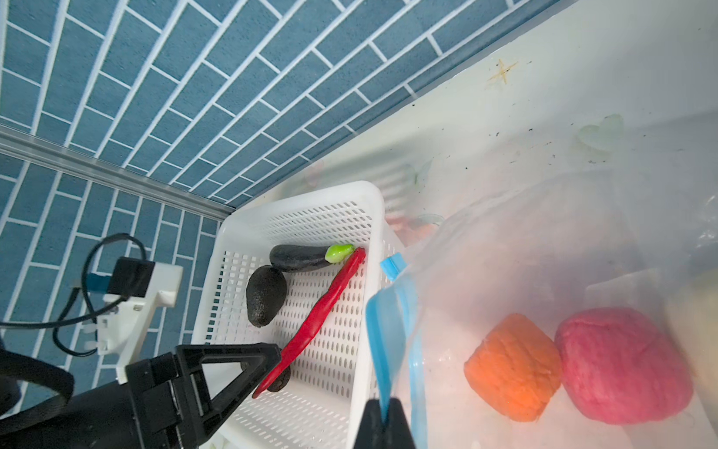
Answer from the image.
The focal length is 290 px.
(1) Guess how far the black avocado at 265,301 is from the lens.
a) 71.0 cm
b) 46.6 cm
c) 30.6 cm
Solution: b) 46.6 cm
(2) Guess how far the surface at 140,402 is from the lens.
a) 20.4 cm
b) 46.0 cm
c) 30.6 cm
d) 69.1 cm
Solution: a) 20.4 cm
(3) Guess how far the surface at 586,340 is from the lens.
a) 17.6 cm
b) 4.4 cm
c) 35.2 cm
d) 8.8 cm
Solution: a) 17.6 cm
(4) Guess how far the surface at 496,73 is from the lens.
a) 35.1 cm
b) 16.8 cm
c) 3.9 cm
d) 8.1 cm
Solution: a) 35.1 cm
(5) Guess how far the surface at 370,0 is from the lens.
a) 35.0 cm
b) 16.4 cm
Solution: a) 35.0 cm
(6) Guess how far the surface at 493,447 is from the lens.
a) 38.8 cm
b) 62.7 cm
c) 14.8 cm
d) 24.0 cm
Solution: d) 24.0 cm
